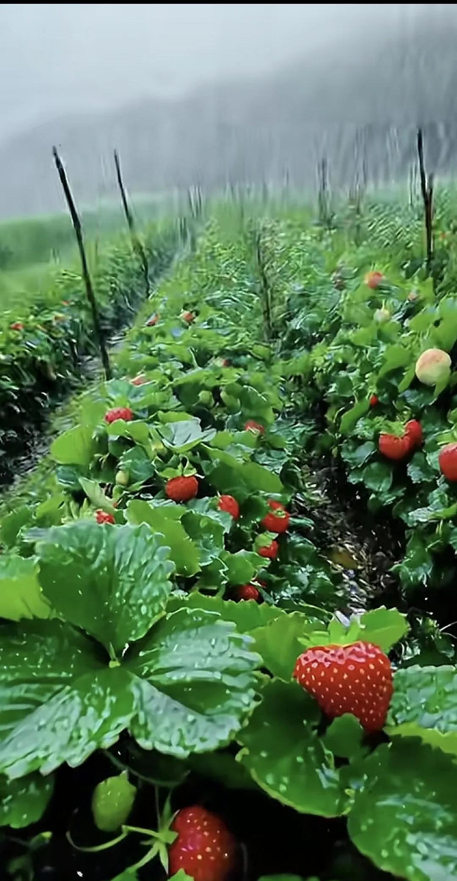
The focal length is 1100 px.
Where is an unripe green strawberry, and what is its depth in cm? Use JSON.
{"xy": [113, 802], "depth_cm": 40.7}
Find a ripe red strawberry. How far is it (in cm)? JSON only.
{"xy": [349, 681], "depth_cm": 41.5}
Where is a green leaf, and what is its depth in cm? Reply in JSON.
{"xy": [191, 683], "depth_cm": 41.2}
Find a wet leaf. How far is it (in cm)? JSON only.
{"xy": [105, 579], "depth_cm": 44.5}
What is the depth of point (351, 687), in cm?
41.5
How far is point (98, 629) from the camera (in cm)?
43.7
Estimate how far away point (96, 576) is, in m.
0.445
